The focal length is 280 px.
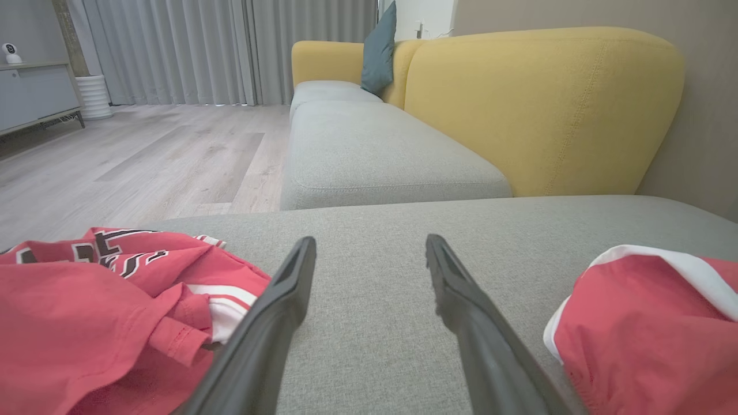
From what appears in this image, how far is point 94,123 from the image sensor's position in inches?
90.98

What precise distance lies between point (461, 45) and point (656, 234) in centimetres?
92.6

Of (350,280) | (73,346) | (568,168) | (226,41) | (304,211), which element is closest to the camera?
(73,346)

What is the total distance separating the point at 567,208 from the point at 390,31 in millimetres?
1643

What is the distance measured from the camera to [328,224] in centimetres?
39.4

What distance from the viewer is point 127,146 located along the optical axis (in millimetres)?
1817

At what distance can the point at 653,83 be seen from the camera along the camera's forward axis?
55.3 centimetres

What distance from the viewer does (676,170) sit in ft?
2.11

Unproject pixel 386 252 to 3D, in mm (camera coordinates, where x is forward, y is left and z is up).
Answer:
(331, -21, -37)

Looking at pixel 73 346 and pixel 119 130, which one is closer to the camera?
pixel 73 346

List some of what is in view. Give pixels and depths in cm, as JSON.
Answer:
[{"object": "lettered garment", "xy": [86, 305], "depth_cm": 16.4}, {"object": "yellow backrest", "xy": [542, 104], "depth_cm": 64.6}]

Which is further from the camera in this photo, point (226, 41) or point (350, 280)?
point (226, 41)

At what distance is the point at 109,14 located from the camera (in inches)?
104.90

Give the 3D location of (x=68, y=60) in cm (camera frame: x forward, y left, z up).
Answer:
(222.8, 255.5, 136.2)

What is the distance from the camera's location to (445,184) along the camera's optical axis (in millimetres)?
650

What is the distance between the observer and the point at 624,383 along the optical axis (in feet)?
0.52

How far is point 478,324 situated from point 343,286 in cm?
22.2

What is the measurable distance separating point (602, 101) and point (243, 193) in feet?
4.26
